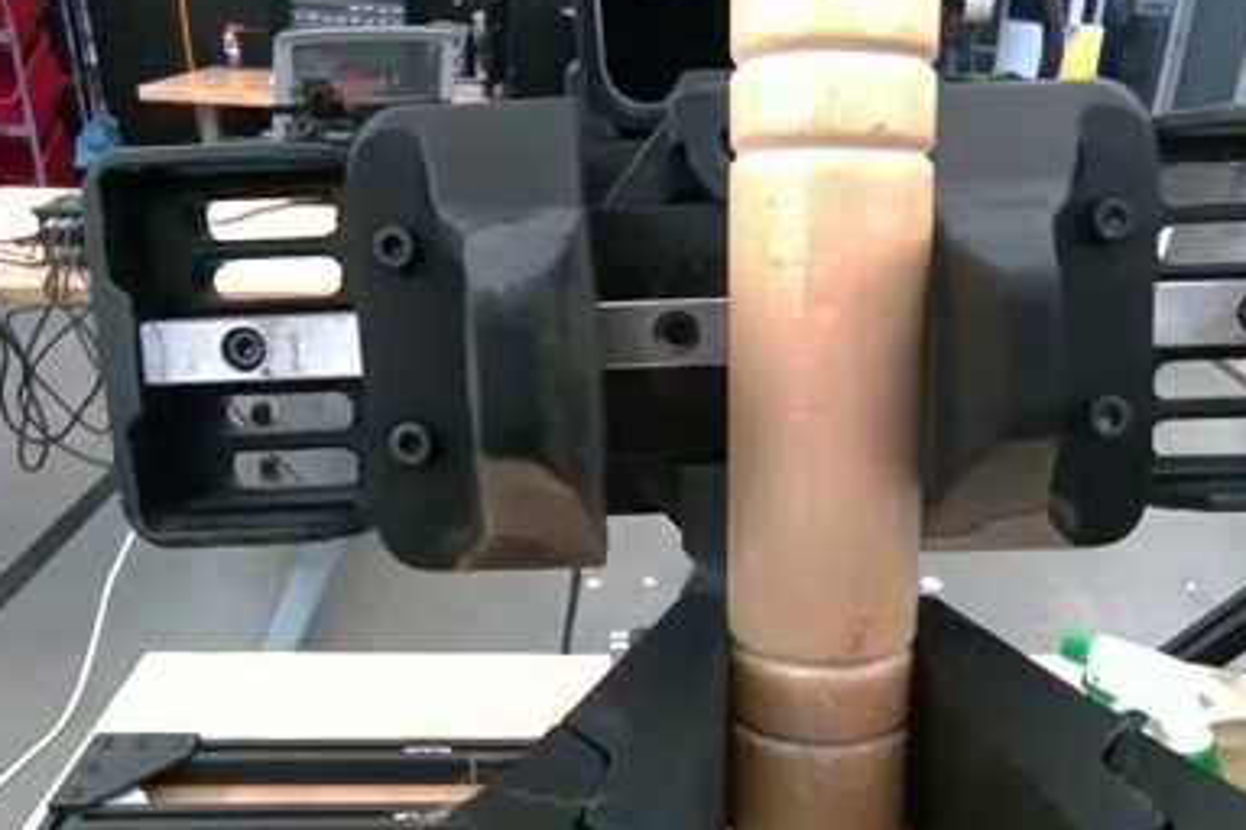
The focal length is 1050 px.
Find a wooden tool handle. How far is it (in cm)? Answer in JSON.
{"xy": [825, 462], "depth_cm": 8.6}
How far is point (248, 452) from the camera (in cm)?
15.5
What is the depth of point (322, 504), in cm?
15.4
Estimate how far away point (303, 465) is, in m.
0.156
